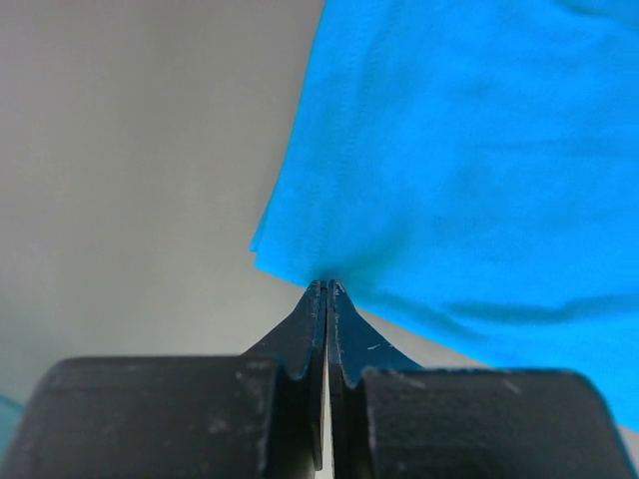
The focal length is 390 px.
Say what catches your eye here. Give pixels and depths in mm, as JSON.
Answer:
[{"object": "teal hem", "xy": [459, 160], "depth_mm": 131}]

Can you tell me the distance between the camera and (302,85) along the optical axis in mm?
136

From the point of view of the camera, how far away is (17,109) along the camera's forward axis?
0.156 metres

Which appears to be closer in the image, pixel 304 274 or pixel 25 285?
pixel 304 274

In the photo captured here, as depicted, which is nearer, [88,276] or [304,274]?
[304,274]

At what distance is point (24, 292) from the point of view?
7.37 inches

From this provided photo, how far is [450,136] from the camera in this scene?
0.129 meters

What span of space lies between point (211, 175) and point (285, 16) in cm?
6.3

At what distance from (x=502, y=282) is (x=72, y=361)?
0.139 meters

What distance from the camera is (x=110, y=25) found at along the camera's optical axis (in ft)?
0.458

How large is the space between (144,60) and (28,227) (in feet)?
0.315

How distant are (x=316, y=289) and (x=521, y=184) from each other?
78mm

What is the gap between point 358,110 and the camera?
0.423 feet

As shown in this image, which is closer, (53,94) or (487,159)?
(487,159)

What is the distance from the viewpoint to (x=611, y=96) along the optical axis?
11.8 cm

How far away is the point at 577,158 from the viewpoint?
4.94 inches

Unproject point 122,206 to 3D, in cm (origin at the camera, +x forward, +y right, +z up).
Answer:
(16.3, -8.5, 1.4)

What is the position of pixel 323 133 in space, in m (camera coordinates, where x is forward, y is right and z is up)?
(0.133, 0.000, 0.036)
